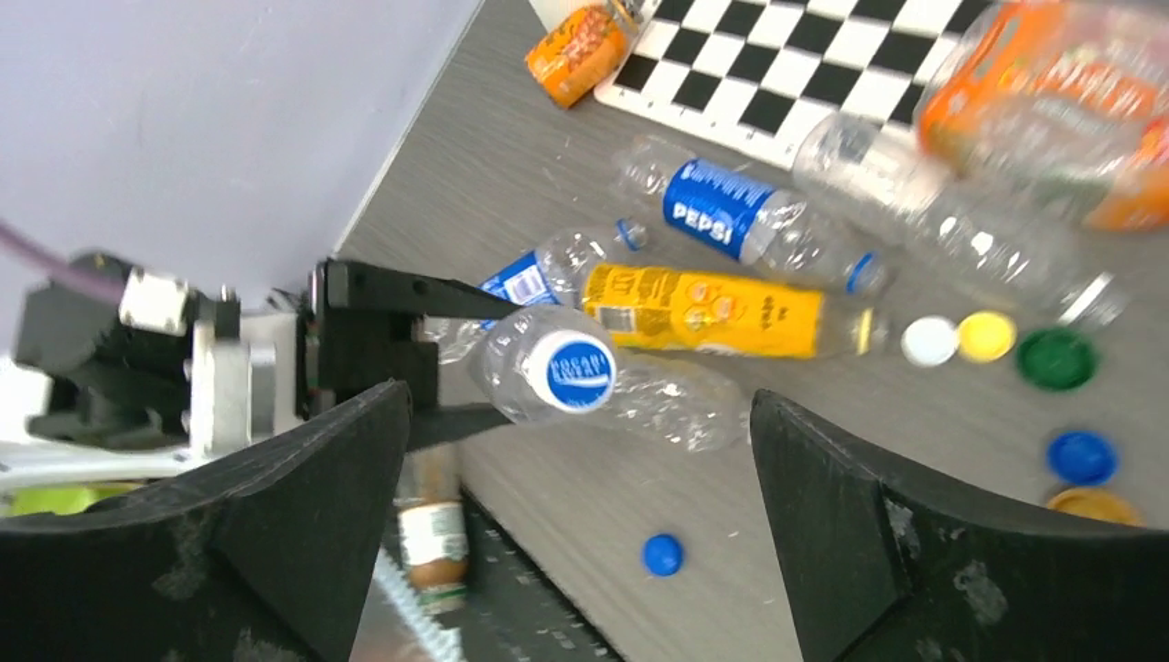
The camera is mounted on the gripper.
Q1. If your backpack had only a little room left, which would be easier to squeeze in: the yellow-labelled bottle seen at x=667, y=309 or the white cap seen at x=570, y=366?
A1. the white cap

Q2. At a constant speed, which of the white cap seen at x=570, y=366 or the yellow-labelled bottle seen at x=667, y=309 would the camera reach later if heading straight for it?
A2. the yellow-labelled bottle

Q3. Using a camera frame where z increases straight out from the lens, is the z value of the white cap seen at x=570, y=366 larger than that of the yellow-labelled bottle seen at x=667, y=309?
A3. no

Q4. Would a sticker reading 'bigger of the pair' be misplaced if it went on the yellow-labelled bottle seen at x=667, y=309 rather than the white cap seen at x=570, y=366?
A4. no

